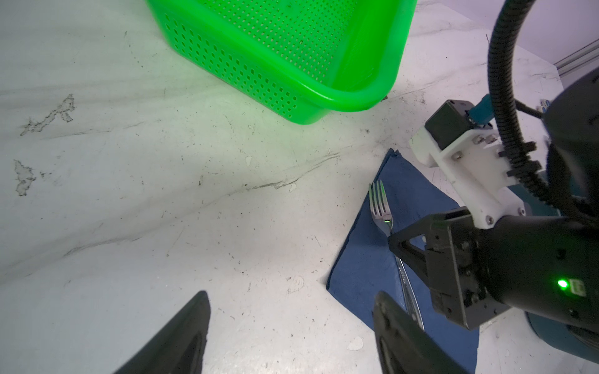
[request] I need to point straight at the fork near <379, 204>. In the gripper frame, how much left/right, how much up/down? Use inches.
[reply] 4.3 in right, 2.0 in down
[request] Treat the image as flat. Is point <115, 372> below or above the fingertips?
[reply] below
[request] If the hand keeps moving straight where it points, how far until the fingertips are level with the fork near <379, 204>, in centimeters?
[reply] about 16.2 cm
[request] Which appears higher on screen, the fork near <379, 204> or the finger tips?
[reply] the fork near <379, 204>
